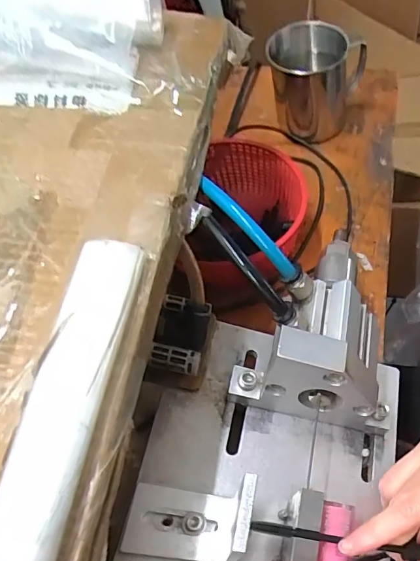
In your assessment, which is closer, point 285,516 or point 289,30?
point 285,516

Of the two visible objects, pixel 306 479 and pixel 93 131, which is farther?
pixel 93 131

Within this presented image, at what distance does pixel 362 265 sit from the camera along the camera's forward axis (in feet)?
1.286

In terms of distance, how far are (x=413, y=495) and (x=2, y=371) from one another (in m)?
0.194

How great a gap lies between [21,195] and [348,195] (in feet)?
0.922

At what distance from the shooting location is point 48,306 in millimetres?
231

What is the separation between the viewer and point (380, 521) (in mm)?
187

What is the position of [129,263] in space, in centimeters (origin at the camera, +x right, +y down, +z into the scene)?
(-3.3, -0.3, 22.8)

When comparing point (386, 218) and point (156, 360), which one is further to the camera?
point (386, 218)

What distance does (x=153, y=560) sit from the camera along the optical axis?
21.8 centimetres

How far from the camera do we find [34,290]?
240mm

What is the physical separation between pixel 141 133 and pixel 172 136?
0.018 m

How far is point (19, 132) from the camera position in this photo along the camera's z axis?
0.312 m

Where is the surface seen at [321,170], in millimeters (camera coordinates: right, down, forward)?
(112, -99, 475)

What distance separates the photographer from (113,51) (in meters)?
0.324

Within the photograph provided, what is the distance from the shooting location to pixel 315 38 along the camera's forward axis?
497 millimetres

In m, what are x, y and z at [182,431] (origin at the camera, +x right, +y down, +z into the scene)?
(-0.017, 0.091, 0.267)

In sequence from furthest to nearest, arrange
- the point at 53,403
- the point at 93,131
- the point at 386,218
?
1. the point at 386,218
2. the point at 93,131
3. the point at 53,403

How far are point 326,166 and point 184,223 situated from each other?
0.263m

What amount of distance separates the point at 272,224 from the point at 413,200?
70.2cm

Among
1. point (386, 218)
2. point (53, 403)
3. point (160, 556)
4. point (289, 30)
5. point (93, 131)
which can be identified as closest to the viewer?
point (53, 403)

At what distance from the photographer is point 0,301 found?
23.9 cm

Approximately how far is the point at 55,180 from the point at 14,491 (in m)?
0.167
